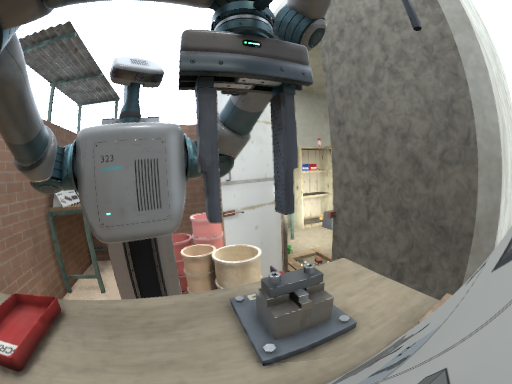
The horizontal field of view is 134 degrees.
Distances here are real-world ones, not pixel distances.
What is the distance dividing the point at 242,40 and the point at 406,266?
41.97 inches

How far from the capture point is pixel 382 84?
2.746ft

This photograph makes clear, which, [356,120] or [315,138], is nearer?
[356,120]

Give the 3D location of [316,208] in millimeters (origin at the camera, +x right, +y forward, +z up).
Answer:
(1213, 4255, -331)

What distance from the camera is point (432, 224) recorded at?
26.78 inches

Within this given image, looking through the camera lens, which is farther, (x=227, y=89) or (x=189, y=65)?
(x=227, y=89)

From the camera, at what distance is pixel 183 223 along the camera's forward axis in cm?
271.5

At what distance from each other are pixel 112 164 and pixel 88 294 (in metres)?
1.973

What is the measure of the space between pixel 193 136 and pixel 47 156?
2485 mm

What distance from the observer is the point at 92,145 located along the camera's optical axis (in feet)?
1.347

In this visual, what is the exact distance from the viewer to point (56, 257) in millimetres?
1402

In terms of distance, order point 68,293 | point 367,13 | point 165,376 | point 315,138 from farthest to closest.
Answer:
1. point 315,138
2. point 68,293
3. point 367,13
4. point 165,376

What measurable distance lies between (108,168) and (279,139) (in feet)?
1.424

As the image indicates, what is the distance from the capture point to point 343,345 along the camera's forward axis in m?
0.181

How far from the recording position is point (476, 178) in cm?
48.5

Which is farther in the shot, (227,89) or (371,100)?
(371,100)

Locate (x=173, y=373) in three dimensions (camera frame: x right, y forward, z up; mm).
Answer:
(-81, 151, -178)

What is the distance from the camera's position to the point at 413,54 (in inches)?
24.80

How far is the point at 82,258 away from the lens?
6.463ft

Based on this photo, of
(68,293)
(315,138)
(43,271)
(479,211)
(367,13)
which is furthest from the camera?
(315,138)

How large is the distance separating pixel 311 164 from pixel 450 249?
3.414 metres

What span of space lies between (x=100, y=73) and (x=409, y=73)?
246.3cm

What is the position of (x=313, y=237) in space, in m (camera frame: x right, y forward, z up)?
(0.875, 3.196, -0.692)
